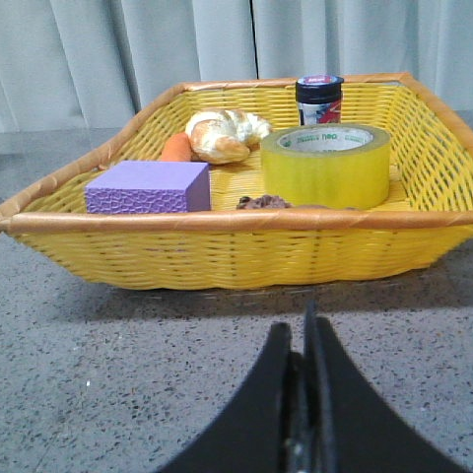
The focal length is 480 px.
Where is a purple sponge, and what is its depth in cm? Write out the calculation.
Pixel: (149, 188)
Endpoints: (85, 188), (209, 185)
Size in the image = √((209 − 85)² + (188 − 185)²) = 124 px
True size ≈ 7.7 cm
Depth = focal length × true size / size in the image = 480 × 7.7 / 124 = 29.8 cm
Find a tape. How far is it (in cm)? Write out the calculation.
Pixel: (325, 164)
Endpoints: (260, 161), (389, 168)
Size in the image = √((389 − 260)² + (168 − 161)²) = 129 px
True size ≈ 10.5 cm
Depth = focal length × true size / size in the image = 480 × 10.5 / 129 = 39.1 cm
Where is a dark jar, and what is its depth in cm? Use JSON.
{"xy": [320, 99], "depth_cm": 47.9}
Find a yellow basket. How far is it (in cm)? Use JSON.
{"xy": [277, 251], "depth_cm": 26.5}
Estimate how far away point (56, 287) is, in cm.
32.8
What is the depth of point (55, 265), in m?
0.36
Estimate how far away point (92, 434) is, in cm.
21.2
